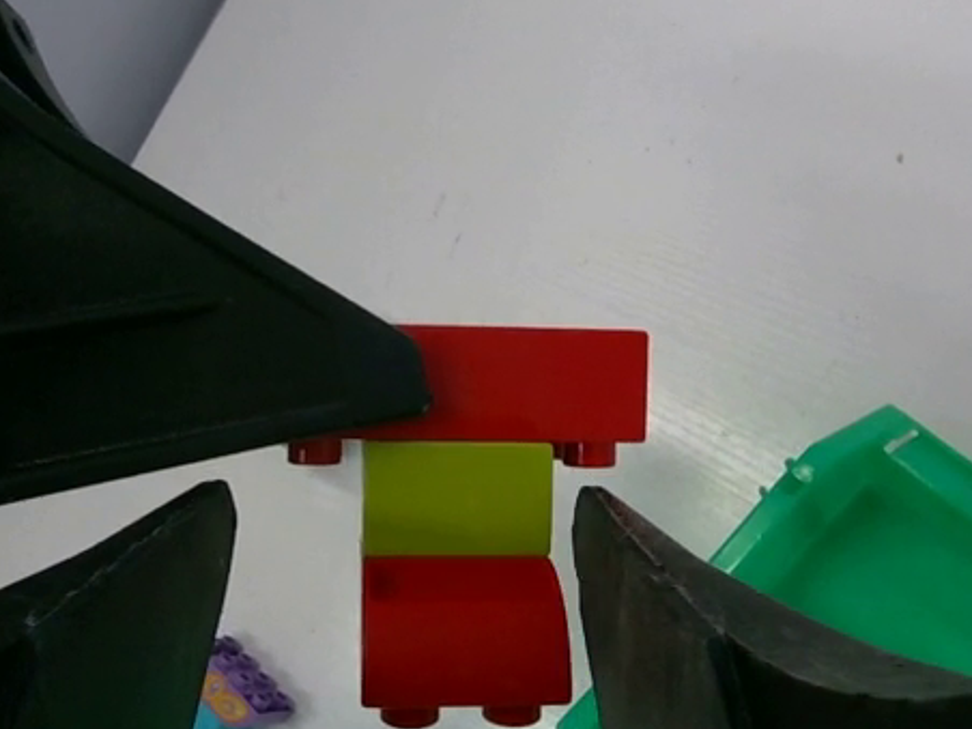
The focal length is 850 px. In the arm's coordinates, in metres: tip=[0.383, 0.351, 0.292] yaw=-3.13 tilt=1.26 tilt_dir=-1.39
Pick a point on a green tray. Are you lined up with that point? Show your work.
Green tray: pixel (882, 534)
Spot straight below the gripper: (399, 505)
Error right in the picture ≈ 0.075 m
Error up in the picture ≈ 0.033 m (measured parallel to the ground, though from here the point appears below the landing spot)
Picture right, in the arm's axes = (cos(yaw), sin(yaw)) = (cos(-3.13), sin(-3.13)) = (-1.000, -0.012)
Picture up, in the arm's axes = (-sin(yaw), cos(yaw)) = (0.012, -1.000)
Move = error right × picture right + error up × picture up = 0.075 × (-1.000, -0.012) + 0.033 × (0.012, -1.000) = (-0.075, -0.034) m
New position = tip + move = (0.383, 0.351) + (-0.075, -0.034) = (0.308, 0.317) m
Length of the move = √((-0.075)² + (-0.034)²) = 0.082 m
Lined up (within 0.02 m)? 0.082 ≥ 0.02, so no
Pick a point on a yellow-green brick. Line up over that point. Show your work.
Yellow-green brick: pixel (439, 499)
Spot straight below the gripper: (399, 505)
Error right in the picture ≈ 0.012 m
Error up in the picture ≈ -0.001 m
Picture right, in the arm's axes = (cos(yaw), sin(yaw)) = (cos(-3.13), sin(-3.13)) = (-1.000, -0.012)
Picture up, in the arm's axes = (-sin(yaw), cos(yaw)) = (0.012, -1.000)
Move = error right × picture right + error up × picture up = 0.012 × (-1.000, -0.012) + (-0.001) × (0.012, -1.000) = (-0.012, 0.001) m
New position = tip + move = (0.383, 0.351) + (-0.012, 0.001) = (0.371, 0.352) m
Length of the move = √((-0.012)² + 0.001²) = 0.012 m
Lined up before moving (within 0.02 m)? 0.012 < 0.02, so yes
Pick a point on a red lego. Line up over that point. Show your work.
Red lego: pixel (459, 631)
Spot straight below the gripper: (399, 505)
Error right in the picture ≈ 0.016 m
Error up in the picture ≈ -0.022 m
Picture right, in the arm's axes = (cos(yaw), sin(yaw)) = (cos(-3.13), sin(-3.13)) = (-1.000, -0.012)
Picture up, in the arm's axes = (-sin(yaw), cos(yaw)) = (0.012, -1.000)
Move = error right × picture right + error up × picture up = 0.016 × (-1.000, -0.012) + (-0.022) × (0.012, -1.000) = (-0.016, 0.022) m
New position = tip + move = (0.383, 0.351) + (-0.016, 0.022) = (0.367, 0.373) m
Length of the move = √((-0.016)² + 0.022²) = 0.027 m
Lined up before moving (within 0.02 m)? 0.027 ≥ 0.02, so no
